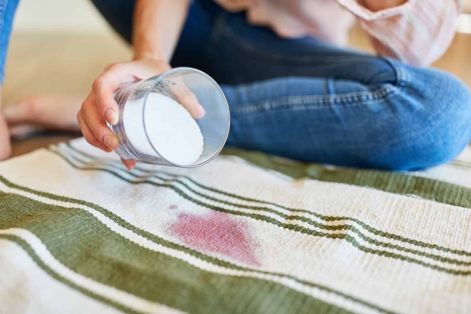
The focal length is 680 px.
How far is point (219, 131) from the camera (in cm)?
57.0
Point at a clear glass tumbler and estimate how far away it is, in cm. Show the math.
Pixel: (175, 92)
Endpoints: (110, 127), (226, 104)
Span in the image = sqrt((226 - 110)**2 + (127 - 104)**2) = 118 px
Real span ~ 9.6 cm
Depth = focal length * real span / span in the image = 680 * 9.6 / 118 = 55.3 cm
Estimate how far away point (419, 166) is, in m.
0.659
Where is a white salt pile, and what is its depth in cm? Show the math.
Pixel: (163, 129)
Endpoints: (124, 106), (201, 153)
Span in the image = sqrt((201 - 124)**2 + (153 - 106)**2) = 90 px
Real span ~ 7.1 cm
Depth = focal length * real span / span in the image = 680 * 7.1 / 90 = 53.6 cm
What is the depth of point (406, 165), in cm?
65.7
